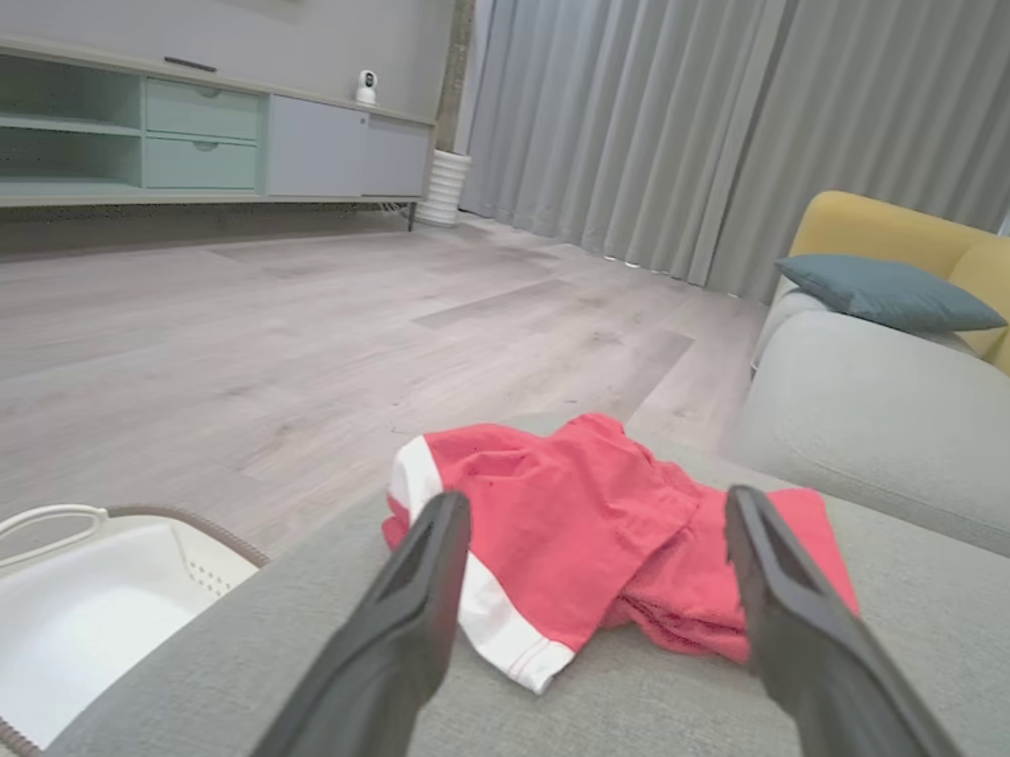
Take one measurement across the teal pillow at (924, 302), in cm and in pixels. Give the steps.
Real size ≈ 63.6 cm
Edge pixels: (779, 260), (1004, 326)
Size in pixels = √((1004 − 779)² + (326 − 260)²) = 234 px
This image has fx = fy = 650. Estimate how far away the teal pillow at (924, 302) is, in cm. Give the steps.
Depth = focal length × real size ÷ size in pixels = 650 × 63.6 ÷ 234 = 176.7 cm
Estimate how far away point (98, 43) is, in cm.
179.5
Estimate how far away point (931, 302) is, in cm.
170.1
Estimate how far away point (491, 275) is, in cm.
265.1
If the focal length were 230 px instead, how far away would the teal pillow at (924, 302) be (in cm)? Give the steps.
Depth = focal length × real size ÷ size in pixels = 230 × 63.6 ÷ 234 = 62.5 cm
